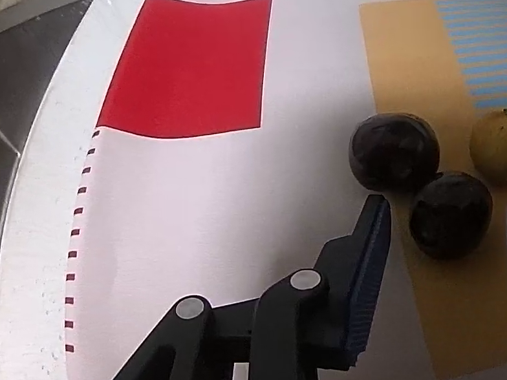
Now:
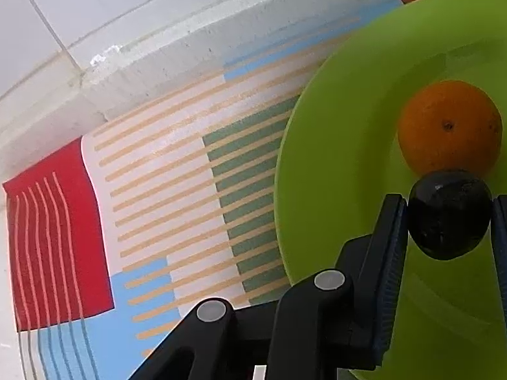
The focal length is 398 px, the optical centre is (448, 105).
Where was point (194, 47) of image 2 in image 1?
out of view
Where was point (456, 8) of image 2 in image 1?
out of view
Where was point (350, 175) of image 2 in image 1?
out of view
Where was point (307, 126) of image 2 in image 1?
out of view
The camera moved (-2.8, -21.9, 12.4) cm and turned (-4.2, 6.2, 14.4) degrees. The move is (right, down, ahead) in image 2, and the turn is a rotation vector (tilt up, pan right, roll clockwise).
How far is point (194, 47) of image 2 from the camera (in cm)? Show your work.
Match in image 1: out of view, so can't triangulate
Depth by eye: about 17.2 cm
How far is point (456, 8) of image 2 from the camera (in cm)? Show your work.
Match in image 1: out of view, so can't triangulate
Depth by eye: about 21.0 cm
